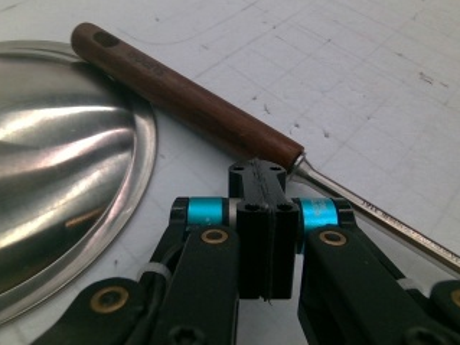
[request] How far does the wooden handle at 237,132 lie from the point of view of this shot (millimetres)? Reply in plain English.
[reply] The range from the camera to the wooden handle at 237,132 is 125 mm.
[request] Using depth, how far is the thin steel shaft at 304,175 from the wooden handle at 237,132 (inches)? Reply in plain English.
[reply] Between the thin steel shaft at 304,175 and the wooden handle at 237,132, the distance is 1.2 in.
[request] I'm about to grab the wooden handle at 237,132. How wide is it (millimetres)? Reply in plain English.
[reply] A gripper closing on the wooden handle at 237,132 needs an opening of about 16 mm.
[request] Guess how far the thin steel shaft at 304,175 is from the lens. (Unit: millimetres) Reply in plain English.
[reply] The thin steel shaft at 304,175 lies at roughly 121 mm from the camera.
